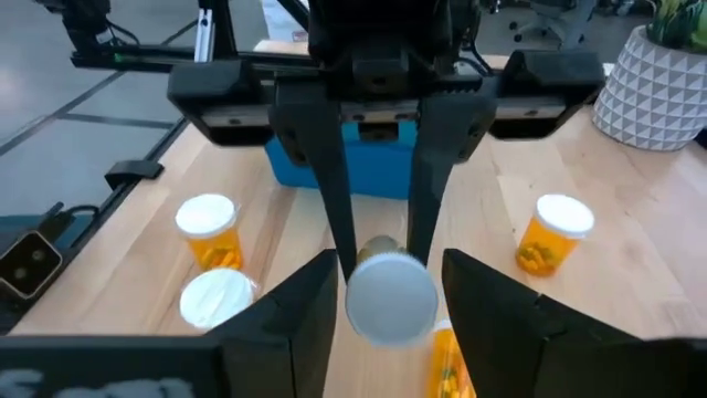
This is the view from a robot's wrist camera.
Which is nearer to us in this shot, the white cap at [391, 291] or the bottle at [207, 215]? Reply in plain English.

It's the white cap.

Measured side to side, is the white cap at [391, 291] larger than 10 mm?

yes

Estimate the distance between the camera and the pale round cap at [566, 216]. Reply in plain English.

Roughly 292 mm.

